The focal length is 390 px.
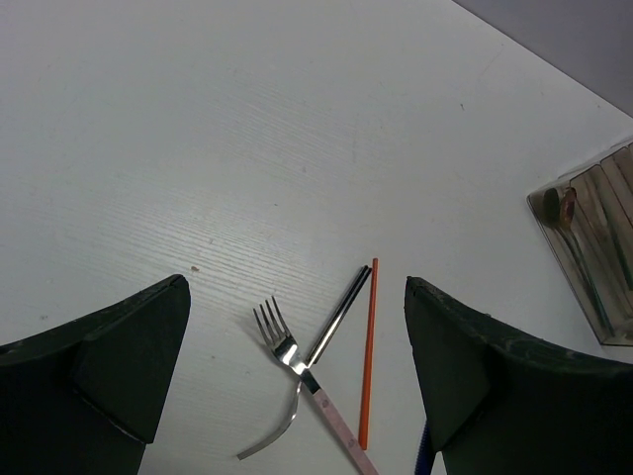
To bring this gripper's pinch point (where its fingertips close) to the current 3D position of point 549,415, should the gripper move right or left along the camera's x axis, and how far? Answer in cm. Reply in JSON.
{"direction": "right", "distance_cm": 4.2}

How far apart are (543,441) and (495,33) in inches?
26.22

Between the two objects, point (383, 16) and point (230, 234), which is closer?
point (230, 234)

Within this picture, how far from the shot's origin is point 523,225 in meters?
0.511

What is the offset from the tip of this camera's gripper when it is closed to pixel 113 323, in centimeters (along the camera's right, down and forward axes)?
(-4.3, 0.3, -5.4)

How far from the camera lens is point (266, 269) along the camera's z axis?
0.372 meters

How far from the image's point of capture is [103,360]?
0.293ft

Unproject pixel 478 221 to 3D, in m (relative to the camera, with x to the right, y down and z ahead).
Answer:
(0.211, -0.025, 0.483)

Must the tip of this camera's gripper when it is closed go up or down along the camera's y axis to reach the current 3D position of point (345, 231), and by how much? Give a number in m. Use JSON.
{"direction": "up", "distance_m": 0.027}

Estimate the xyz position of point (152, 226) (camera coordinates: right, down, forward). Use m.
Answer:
(-0.138, -0.013, 0.343)

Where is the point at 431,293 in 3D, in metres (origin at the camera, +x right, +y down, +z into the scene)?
(0.038, 0.016, 0.121)

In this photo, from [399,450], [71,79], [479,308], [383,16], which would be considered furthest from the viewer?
[383,16]

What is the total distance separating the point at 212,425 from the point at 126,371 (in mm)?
258

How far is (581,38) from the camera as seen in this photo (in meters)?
0.568

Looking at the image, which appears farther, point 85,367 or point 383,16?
point 383,16

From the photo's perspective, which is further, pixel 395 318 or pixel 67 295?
pixel 395 318

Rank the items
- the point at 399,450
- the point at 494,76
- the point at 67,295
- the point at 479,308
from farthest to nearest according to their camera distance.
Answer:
the point at 494,76, the point at 479,308, the point at 399,450, the point at 67,295

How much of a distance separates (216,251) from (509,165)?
41.3cm

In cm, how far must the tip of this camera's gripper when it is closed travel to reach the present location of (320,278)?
24.2

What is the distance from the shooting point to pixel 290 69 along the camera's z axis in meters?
0.431

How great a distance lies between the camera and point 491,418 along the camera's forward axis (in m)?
0.077

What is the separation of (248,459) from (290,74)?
386mm

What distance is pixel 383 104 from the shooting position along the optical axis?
1.538 ft

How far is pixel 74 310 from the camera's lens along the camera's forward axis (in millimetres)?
308

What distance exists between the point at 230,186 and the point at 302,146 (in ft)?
0.301

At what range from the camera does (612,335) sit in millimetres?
518

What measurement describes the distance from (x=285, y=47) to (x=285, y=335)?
315 mm
